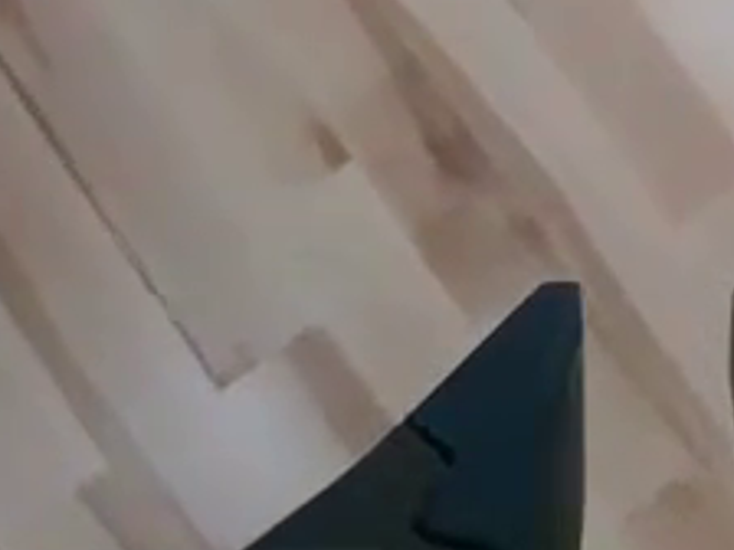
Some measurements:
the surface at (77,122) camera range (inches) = 17
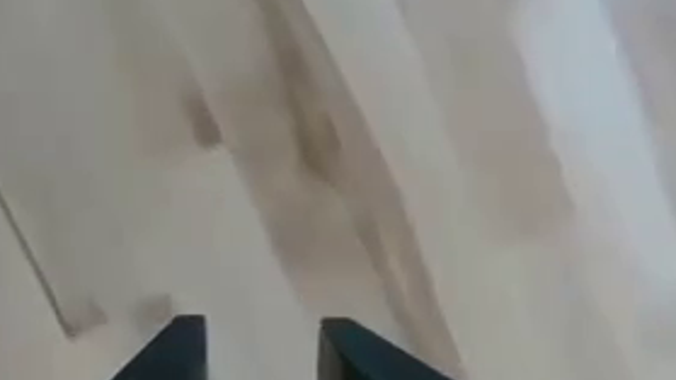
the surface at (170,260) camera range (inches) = 12
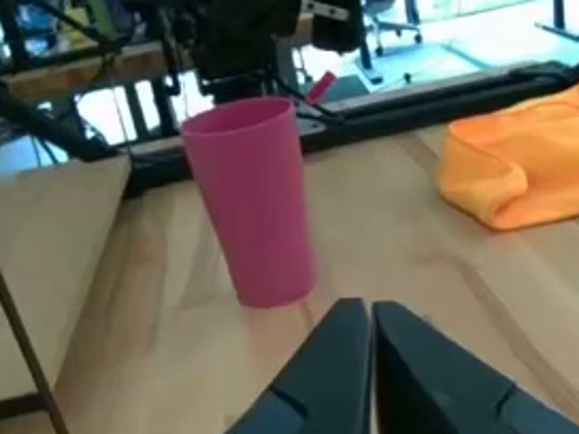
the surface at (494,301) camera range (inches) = 17
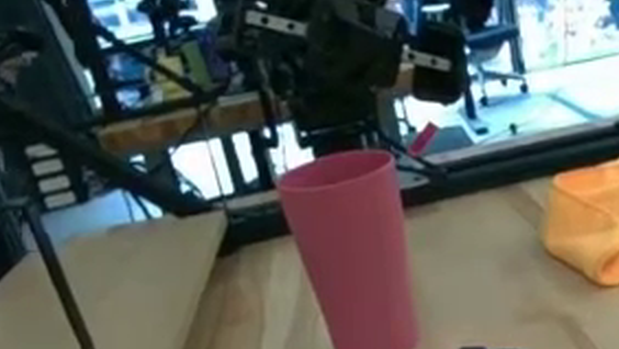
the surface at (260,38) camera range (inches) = 23
